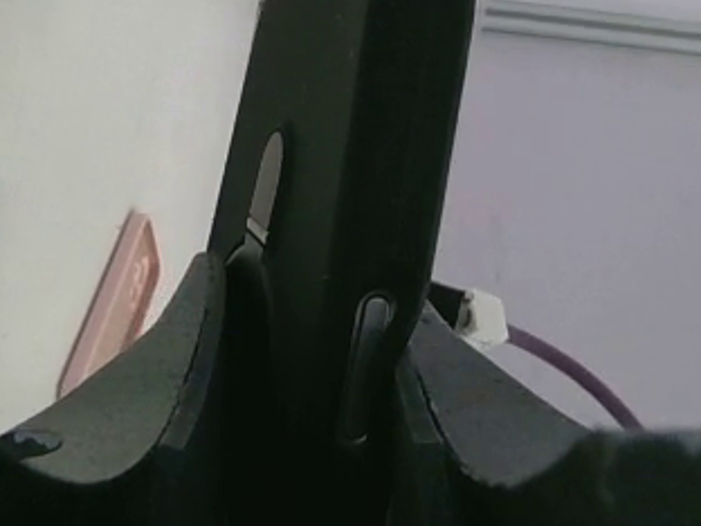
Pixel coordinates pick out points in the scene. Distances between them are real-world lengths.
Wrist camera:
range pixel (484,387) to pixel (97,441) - 3.8 centimetres
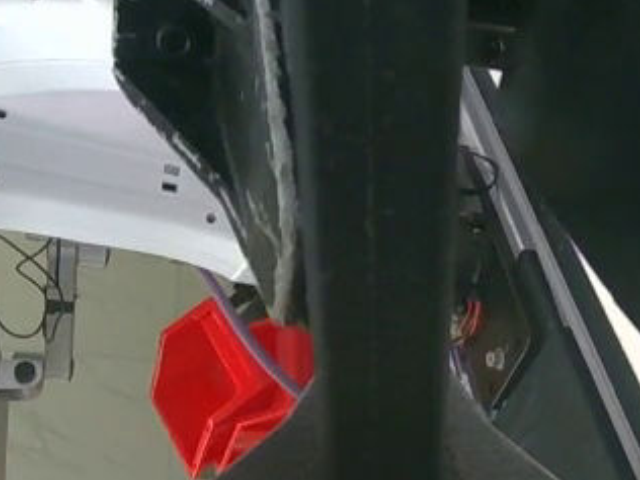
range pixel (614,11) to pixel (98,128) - 34.9 centimetres
